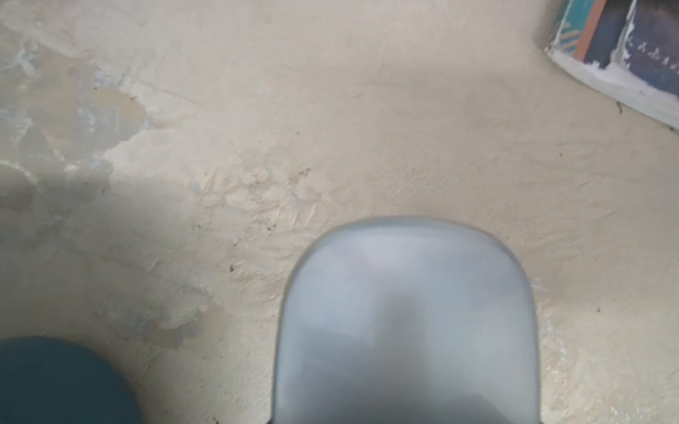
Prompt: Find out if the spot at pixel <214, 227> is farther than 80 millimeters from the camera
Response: yes

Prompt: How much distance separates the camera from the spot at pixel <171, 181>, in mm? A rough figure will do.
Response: Looking through the camera, the spot at pixel <171, 181> is about 173 millimeters away.

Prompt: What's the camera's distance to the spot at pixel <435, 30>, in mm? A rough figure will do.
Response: In camera coordinates, the spot at pixel <435, 30> has a depth of 163 millimeters.

